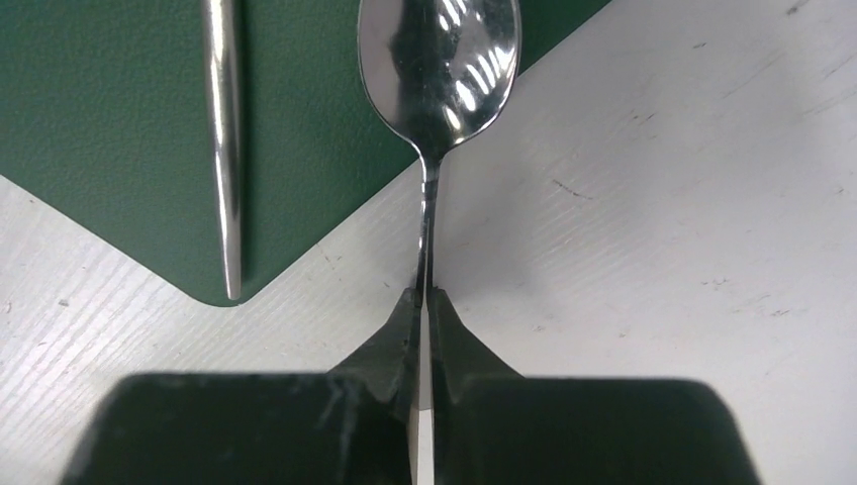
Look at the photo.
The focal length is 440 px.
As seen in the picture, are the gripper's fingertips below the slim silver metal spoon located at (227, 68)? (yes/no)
Yes.
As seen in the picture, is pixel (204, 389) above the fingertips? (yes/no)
No.
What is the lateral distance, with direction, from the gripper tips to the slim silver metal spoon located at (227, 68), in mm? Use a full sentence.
Laterally, the slim silver metal spoon located at (227, 68) lies away from the gripper tips by 48 millimetres left.
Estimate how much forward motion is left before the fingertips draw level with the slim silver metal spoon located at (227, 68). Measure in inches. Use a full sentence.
The along-axis distance from the fingertips to the slim silver metal spoon located at (227, 68) works out to 0.8 inches.
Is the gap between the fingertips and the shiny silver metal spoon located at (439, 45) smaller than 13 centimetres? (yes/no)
Yes
